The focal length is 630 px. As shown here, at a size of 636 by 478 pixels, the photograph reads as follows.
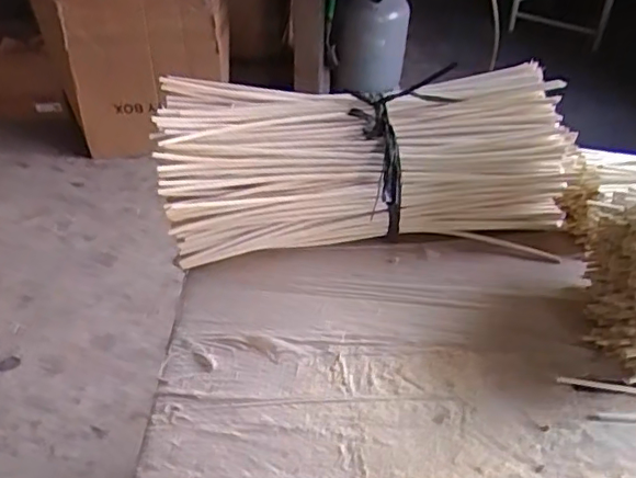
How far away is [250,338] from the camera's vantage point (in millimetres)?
787

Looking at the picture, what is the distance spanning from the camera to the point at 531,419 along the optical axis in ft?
2.334

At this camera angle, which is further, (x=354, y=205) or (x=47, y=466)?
(x=47, y=466)

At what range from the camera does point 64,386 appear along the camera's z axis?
1544 mm

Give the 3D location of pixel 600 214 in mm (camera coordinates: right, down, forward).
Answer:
(377, -33, 844)

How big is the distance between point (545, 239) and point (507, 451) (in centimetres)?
39.0

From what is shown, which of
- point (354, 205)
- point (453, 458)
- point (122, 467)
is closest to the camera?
point (453, 458)

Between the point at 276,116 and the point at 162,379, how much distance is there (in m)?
0.366

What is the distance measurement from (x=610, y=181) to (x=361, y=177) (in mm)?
369

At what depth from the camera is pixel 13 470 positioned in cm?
135.8

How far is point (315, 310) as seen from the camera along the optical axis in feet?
2.729

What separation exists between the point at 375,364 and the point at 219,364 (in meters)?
0.188

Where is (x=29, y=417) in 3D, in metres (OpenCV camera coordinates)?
(-0.680, 0.419, 1.487)

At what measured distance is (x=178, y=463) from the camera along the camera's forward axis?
2.191ft

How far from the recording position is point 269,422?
702mm

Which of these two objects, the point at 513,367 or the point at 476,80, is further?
the point at 476,80

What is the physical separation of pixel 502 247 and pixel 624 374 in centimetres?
26.4

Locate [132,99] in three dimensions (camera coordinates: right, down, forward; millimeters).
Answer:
(-603, -454, 2052)

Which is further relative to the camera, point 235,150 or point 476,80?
point 476,80

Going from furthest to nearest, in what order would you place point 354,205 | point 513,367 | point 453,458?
point 354,205
point 513,367
point 453,458

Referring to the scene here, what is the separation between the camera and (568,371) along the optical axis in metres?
0.760

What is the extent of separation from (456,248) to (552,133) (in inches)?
8.20

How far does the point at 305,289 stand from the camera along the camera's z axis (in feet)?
2.811
